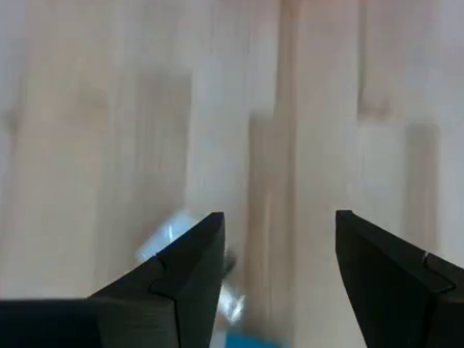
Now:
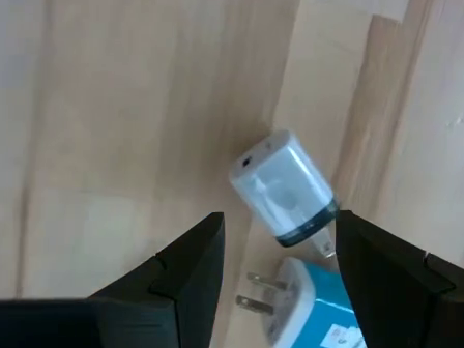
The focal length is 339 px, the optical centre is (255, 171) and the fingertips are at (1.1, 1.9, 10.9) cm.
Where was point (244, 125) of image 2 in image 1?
[160, 210]
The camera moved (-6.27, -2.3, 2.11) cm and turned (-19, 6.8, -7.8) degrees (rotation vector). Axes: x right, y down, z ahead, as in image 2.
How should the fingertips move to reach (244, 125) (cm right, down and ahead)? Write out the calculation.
Same point in image 1: (160, 210)
Lens distortion: small
With the camera's turn undone = (160, 210) rotated by (19, -6.8, 7.8) degrees = (115, 78)
Parallax in x = 115 − 244 = -129 px
Pixels from centre = 115 − 255 = -140 px
Depth = (focal length × move right − pixels from centre × move ahead) / parallax = (339 × (-6.27) − (-140) × 2.11) / (-129) = (-2125.53 − (-295.4)) / (-129) = -1830.13 / (-129) = 14.2 cm
Right of the camera = (x − centre x) × depth / focal length = (244 − 255) × 14.2 / 339 = -0.5 cm
Down from the camera = (y − centre y) × depth / focal length = (125 − 171) × 14.2 / 339 = -1.9 cm
Offset = (right, down, depth) − fingertips = (-0.5, -1.9, 14.2) − (1.1, 1.9, 10.9) = (-1.6, -3.8, 3.3) cm
Between the fingers? no
